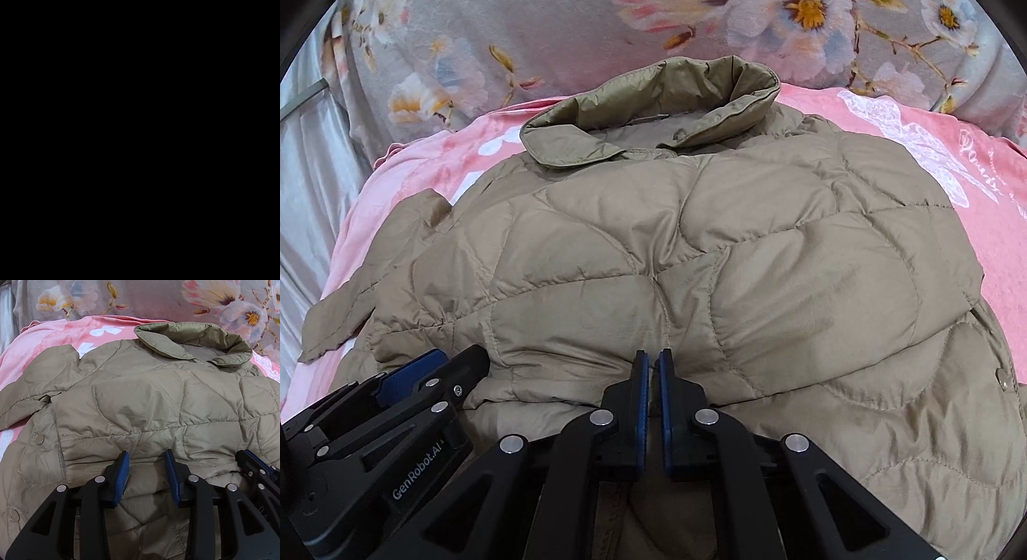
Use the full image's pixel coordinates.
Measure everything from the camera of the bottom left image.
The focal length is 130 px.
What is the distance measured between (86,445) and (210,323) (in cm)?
33.1

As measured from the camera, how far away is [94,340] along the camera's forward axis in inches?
12.45

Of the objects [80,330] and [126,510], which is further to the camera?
[80,330]

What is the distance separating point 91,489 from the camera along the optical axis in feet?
0.211

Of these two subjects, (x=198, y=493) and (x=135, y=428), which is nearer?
(x=198, y=493)

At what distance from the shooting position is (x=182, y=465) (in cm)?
9.1

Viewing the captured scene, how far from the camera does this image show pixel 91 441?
0.107 meters

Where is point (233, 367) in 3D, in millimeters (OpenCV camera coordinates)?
(189, -109, 206)

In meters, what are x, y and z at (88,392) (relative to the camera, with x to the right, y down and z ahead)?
(-0.053, -0.028, 0.128)

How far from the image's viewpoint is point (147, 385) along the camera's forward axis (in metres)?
0.129

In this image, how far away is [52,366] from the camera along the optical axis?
174 millimetres

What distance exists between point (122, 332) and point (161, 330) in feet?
0.512

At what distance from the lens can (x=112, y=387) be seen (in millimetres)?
129

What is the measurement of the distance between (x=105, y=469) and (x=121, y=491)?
19 mm

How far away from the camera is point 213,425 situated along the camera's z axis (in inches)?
4.77

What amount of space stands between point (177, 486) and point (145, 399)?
81 mm

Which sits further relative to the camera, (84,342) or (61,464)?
(84,342)
